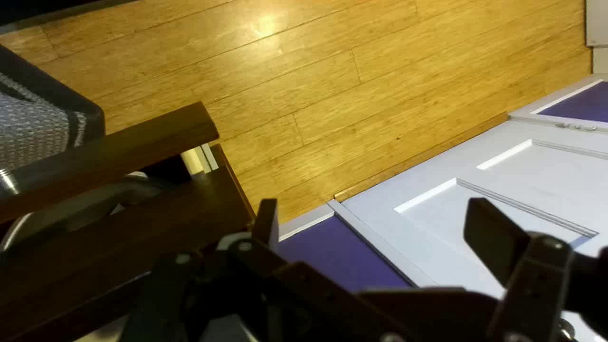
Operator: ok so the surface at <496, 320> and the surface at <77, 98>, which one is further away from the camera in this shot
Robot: surface at <77, 98>
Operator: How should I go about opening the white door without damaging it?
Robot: Turn the knob and move it gently.
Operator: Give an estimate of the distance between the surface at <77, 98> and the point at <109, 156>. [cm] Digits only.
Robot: 95.3
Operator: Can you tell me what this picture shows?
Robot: It is a tilted view of a room, with a wooden floor, a white paneled door, a purple wall and some dark furniture, and black gripper parts along the bottom.
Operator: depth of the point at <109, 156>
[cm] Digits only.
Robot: 27.6
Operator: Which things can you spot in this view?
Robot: I can see a wood floor, a white door, purple wall sections, dark brown wooden furniture, grey mesh material and black gripper parts.
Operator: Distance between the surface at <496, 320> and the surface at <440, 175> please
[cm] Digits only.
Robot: 148.8
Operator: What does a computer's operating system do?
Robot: Manages hardware and runs programs
